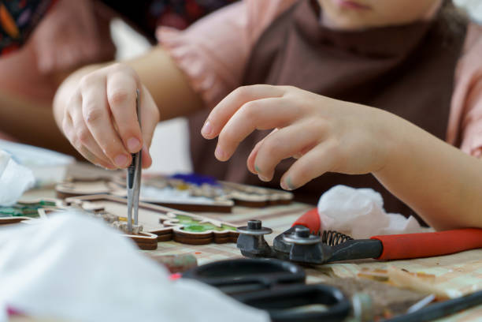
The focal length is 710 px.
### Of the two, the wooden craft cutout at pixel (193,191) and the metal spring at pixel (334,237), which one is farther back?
wooden craft cutout

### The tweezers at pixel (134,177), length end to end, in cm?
10.5

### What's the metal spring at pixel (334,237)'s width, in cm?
1.1

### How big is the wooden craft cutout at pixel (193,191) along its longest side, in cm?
22.3

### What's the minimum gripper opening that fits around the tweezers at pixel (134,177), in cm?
0.9

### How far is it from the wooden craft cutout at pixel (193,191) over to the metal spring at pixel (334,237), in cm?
19.9

